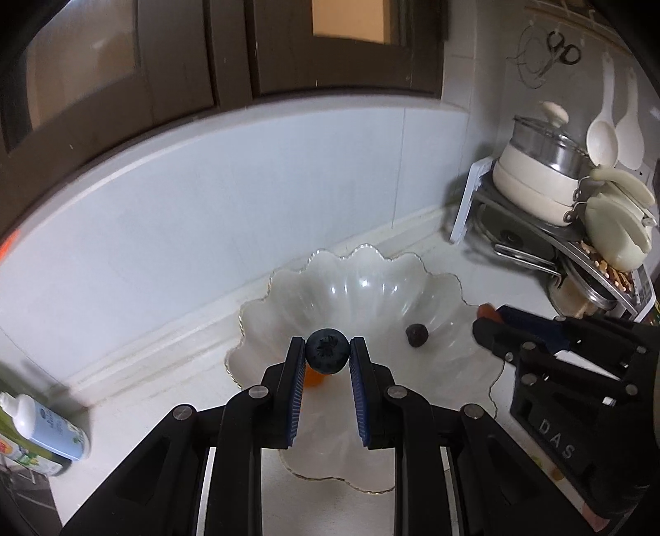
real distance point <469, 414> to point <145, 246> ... 27.0cm
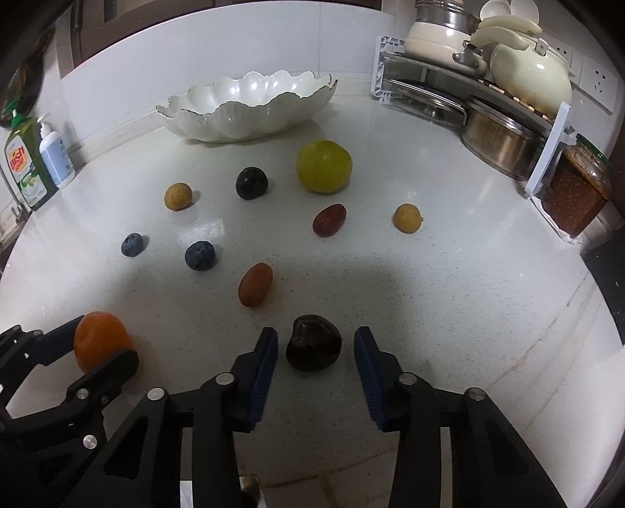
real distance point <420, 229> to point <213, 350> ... 18.2cm
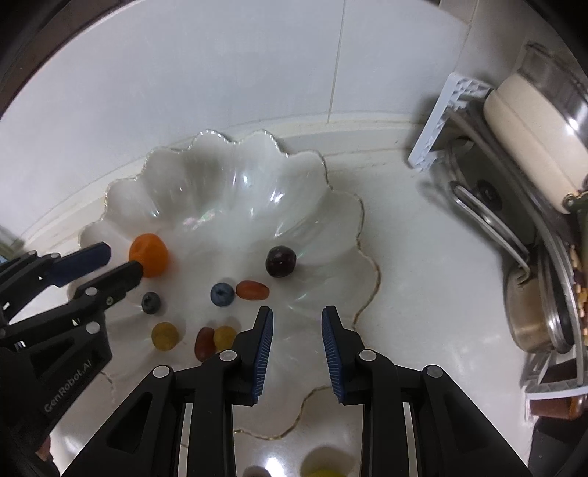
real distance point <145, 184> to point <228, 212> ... 10.6cm
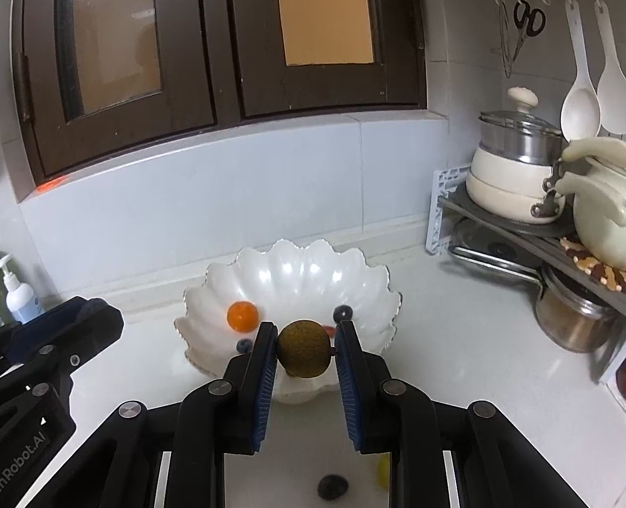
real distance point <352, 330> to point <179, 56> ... 48.0cm
